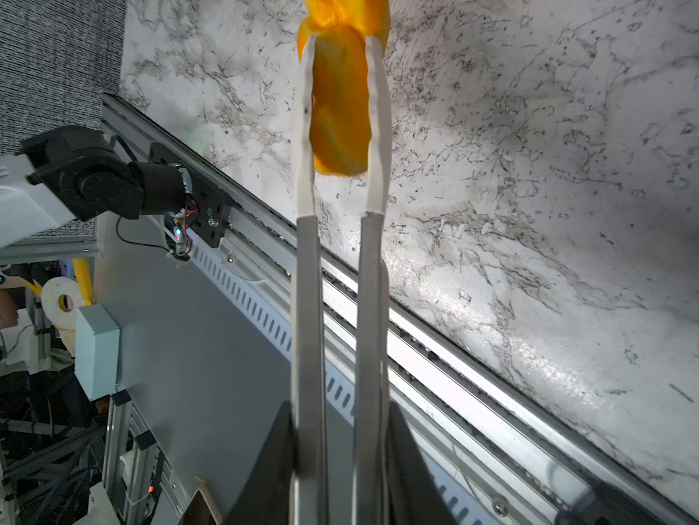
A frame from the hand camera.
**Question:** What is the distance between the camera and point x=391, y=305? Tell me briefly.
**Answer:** Roughly 26.7 cm from the viewpoint.

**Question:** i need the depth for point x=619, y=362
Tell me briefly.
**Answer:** 18.5 cm, roughly.

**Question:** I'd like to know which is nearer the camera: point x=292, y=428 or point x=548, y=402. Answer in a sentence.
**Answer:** Pretty sure it's point x=292, y=428.

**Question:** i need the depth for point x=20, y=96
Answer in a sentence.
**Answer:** I'd estimate 45.7 cm.

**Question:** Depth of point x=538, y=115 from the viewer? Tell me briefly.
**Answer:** 19.0 cm, roughly.

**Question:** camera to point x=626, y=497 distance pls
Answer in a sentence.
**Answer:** Point x=626, y=497 sits about 19.2 cm away.

